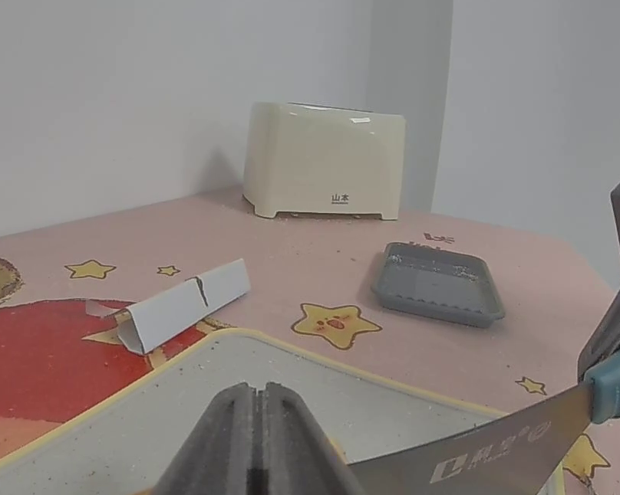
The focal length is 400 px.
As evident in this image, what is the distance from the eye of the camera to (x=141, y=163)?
0.50 meters

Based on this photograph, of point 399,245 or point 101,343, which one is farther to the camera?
point 399,245

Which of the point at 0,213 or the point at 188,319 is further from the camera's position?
the point at 0,213

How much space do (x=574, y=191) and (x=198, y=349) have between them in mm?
1358

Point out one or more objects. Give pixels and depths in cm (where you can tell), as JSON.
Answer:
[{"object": "knife", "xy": [461, 478]}, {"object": "cream toaster", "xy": [323, 159], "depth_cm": 54.4}]

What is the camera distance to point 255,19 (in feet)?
2.18

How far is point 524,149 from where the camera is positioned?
121.5 centimetres

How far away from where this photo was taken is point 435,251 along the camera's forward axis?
436 millimetres

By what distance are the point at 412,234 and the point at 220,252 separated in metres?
0.28

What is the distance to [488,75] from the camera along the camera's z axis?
1188mm

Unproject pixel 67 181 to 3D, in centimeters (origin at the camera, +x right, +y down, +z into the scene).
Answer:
(-27.2, -6.9, 39.6)

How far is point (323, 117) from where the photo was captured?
1.724ft

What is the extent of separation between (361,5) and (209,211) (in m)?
1.03

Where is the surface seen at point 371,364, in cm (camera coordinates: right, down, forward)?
(3.8, 7.1, 24.5)

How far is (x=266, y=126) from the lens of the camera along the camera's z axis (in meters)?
0.52

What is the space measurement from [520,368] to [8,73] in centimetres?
49.4

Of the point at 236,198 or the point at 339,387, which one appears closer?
the point at 339,387

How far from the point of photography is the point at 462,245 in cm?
52.2
